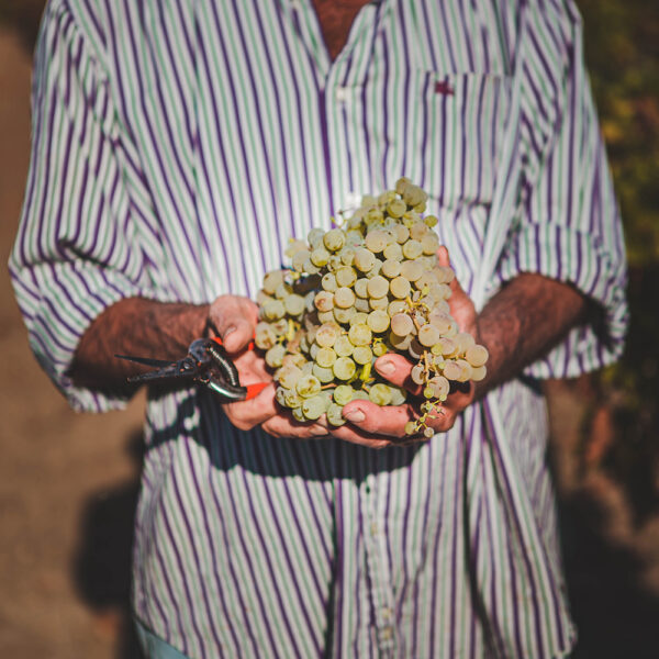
1. How far does the bunch of grapes seen at (366, 314) sit from point (154, 153)? Roughly is fine. Write numbers in words.
three hundred seven millimetres
2. Say the depth of the bunch of grapes seen at (366, 314). Roughly is fine. Write numbers in words.
eight hundred sixteen millimetres
3. So how far away from us is the pruning shears seen at (201, 370) in this picture? Roughly is fine. Write numbers in words.
eight hundred sixty-one millimetres
4. How far does point (191, 372) lie from the point of view of this shot? Roughly is fine. Write numbers in words.
eight hundred fifty-seven millimetres
5. Find the real distance, not the image one, between the pruning shears seen at (201, 370) and point (146, 62). Roughly is fine. Write numbers in words.
three hundred twenty-nine millimetres
6. Kindly provide the distance between point (191, 372) and point (95, 186). Roughly is fine. Write numbers in words.
two hundred forty-seven millimetres
